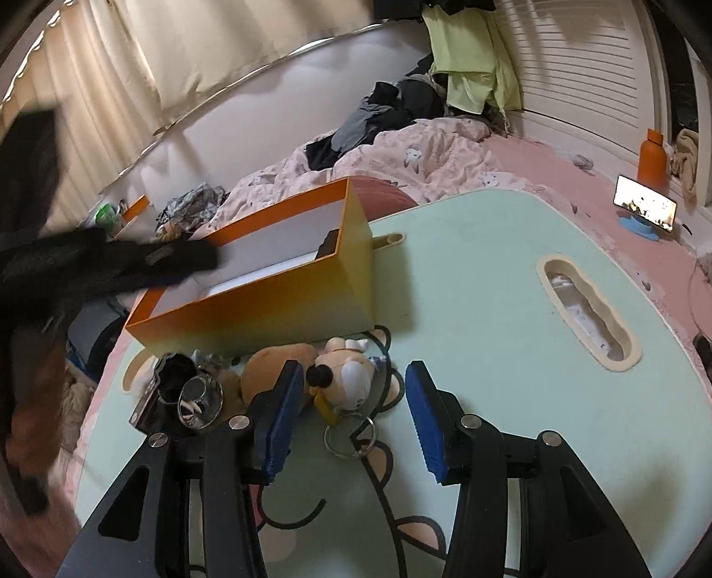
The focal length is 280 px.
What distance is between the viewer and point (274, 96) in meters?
1.13

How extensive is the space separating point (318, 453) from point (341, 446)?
14 millimetres

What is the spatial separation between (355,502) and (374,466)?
0.073ft

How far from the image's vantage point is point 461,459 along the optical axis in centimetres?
6.4

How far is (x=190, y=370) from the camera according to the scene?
156 millimetres

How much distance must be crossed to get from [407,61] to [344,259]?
1466 mm

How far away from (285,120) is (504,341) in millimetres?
1458

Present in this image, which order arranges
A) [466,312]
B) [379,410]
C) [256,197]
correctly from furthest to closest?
[256,197] → [466,312] → [379,410]

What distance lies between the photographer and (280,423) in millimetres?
79

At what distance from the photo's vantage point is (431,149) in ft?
2.11

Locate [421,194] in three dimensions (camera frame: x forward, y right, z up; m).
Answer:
(0.613, 0.152, 0.217)

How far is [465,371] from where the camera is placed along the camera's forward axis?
14.6cm

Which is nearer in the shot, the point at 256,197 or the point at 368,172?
the point at 368,172

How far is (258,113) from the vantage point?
1.17 meters

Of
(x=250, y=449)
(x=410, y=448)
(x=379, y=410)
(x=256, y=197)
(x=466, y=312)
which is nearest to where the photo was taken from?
(x=250, y=449)

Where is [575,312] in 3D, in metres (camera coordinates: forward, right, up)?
(0.142, 0.143, -0.014)

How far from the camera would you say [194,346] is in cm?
21.5

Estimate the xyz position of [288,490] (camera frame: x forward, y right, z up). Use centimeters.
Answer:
(12.5, -3.8, -11.3)

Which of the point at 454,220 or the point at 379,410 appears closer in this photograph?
the point at 379,410

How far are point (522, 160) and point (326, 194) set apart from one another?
2.357 ft

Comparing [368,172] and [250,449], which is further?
[368,172]

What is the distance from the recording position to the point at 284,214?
0.895 feet

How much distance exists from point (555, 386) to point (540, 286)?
7.5 centimetres
